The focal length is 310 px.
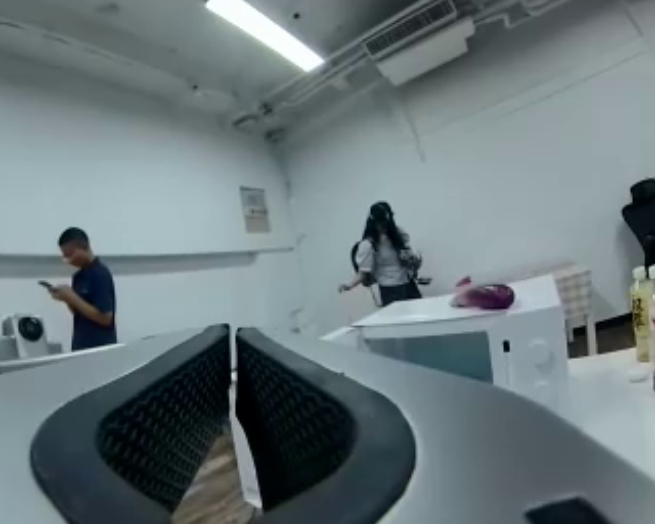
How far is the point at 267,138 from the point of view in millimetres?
3961

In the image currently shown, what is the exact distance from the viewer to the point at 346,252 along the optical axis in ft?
12.600

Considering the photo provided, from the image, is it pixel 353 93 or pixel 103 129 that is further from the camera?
pixel 353 93

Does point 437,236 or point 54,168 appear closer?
point 54,168

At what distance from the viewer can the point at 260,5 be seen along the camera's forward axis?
2.053 m

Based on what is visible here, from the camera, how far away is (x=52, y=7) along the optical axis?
115.4 cm

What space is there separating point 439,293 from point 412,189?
3.671 feet

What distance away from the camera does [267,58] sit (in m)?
2.693

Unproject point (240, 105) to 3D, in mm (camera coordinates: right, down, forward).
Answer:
(-900, -1705, 2995)

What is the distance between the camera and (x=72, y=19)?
1309 mm

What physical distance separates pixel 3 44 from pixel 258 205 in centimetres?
315.4

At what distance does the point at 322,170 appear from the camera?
151.07 inches

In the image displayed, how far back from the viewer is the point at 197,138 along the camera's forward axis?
9.619ft

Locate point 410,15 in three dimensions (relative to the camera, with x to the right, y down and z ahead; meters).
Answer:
(0.866, -2.045, 2.211)

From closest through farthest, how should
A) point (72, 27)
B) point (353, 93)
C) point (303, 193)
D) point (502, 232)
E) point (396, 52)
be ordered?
point (72, 27) < point (396, 52) < point (502, 232) < point (353, 93) < point (303, 193)

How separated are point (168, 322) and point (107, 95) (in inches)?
86.77

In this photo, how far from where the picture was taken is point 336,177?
3771 mm

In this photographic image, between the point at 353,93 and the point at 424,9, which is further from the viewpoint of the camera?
the point at 353,93

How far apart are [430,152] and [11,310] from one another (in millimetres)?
3992

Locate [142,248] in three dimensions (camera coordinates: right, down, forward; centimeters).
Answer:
(-154.5, -5.1, 232.6)

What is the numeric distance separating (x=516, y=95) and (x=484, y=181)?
911 mm

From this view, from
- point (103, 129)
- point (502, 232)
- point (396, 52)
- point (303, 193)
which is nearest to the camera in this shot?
point (103, 129)

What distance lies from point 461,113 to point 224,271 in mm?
2976
